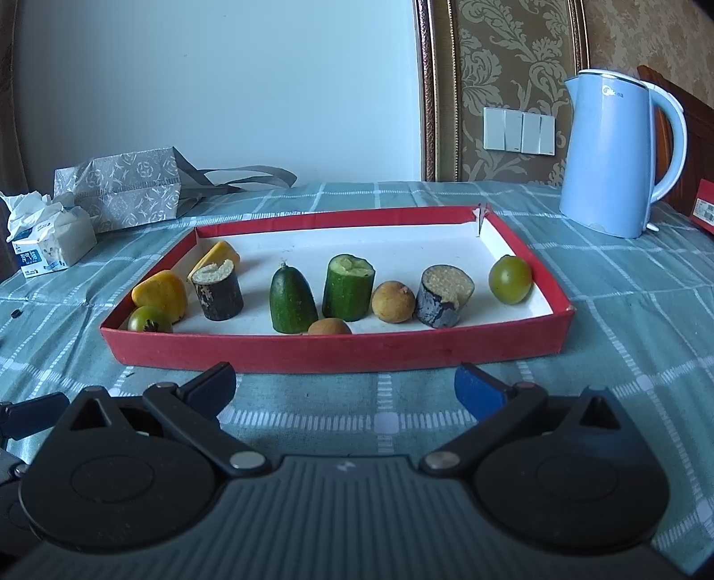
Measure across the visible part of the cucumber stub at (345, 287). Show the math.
Real span ≈ 3.2 cm
Endpoints: (325, 284), (371, 291)
Span in the image = √((371 - 325)² + (291 - 284)²) = 47 px
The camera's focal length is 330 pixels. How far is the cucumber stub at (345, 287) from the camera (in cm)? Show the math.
Distance = focal length × real span / span in the image = 330 × 3.2 / 47 = 22.5 cm
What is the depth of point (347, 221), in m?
0.339
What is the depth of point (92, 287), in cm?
30.6
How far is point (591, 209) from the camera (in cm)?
36.2
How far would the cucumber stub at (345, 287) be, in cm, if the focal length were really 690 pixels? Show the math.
Distance = focal length × real span / span in the image = 690 × 3.2 / 47 = 47.0 cm
